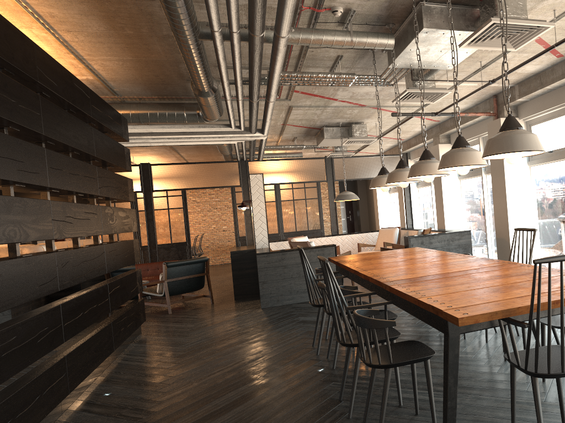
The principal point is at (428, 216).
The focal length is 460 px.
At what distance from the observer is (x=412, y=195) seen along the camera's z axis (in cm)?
1296

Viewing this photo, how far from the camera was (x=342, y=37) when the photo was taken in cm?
414

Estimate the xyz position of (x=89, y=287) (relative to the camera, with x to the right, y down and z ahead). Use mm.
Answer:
(-3080, 653, 4173)

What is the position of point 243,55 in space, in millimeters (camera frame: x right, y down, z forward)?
(-2000, -1736, 4949)

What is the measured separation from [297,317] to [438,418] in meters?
3.63

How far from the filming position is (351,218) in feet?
61.9

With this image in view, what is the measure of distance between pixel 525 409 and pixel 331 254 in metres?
4.86

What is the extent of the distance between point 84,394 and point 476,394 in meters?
3.24

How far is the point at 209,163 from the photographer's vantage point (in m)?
10.3

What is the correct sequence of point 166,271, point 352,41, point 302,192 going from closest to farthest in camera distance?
1. point 352,41
2. point 166,271
3. point 302,192

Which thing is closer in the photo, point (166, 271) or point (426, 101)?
point (426, 101)

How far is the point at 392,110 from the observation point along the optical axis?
330 inches

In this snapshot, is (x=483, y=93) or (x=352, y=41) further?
(x=483, y=93)

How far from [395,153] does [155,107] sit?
772 cm

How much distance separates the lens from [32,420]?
112 inches

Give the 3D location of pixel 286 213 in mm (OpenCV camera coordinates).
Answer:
(-3690, -70, 11975)

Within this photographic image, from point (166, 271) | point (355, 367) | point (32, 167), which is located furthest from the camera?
point (166, 271)

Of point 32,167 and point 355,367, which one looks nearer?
point 355,367

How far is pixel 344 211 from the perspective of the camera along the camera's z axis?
61.6 ft

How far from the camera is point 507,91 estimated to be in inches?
296

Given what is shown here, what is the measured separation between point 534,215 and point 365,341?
5593 mm

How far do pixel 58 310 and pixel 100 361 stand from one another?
3.31 ft

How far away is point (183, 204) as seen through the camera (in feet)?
36.4
